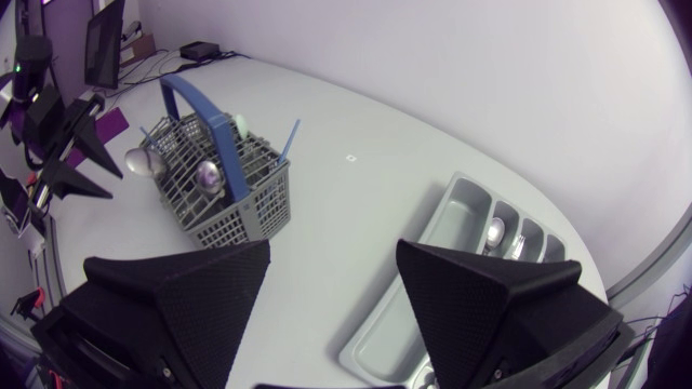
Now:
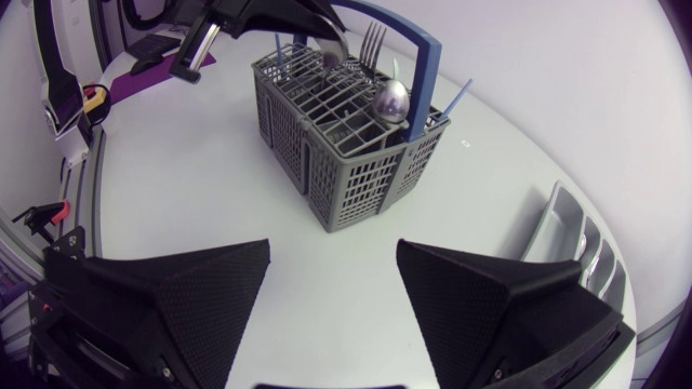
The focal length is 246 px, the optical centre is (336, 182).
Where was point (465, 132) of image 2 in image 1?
[349, 146]
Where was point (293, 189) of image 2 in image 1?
[189, 244]
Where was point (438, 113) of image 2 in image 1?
[278, 158]
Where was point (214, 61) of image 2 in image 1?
[128, 125]
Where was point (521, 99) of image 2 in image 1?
[418, 91]
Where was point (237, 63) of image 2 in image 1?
[145, 123]
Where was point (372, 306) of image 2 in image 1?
[257, 332]
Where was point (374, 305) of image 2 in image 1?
[259, 331]
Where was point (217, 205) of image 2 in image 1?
hidden
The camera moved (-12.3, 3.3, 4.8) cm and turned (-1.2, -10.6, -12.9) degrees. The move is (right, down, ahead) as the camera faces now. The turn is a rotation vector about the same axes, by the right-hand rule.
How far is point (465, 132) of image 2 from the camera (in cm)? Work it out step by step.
Match in image 1: (349, 146)
Lens distortion: too large to triangulate
Estimated depth ≈ 45.6 cm
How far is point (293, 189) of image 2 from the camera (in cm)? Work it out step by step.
Match in image 1: (189, 244)
Lens distortion: too large to triangulate
Estimated depth ≈ 31.0 cm
